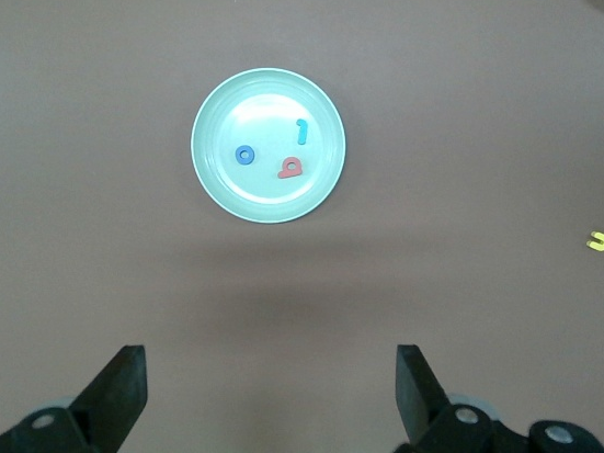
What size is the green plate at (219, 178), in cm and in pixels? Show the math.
True size: about 19.8 cm
Opposite edges: (268, 68), (268, 223)
Apparent size = 223 - 68 = 155 px
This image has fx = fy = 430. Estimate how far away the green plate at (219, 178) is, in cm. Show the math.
Distance = focal length * true size / apparent size = 430 * 19.8 / 155 = 54.9 cm
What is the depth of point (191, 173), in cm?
57.6
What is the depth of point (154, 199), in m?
0.581
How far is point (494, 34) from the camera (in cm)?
54.9
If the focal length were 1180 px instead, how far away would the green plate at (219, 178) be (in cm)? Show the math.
Distance = focal length * true size / apparent size = 1180 * 19.8 / 155 = 150.7 cm
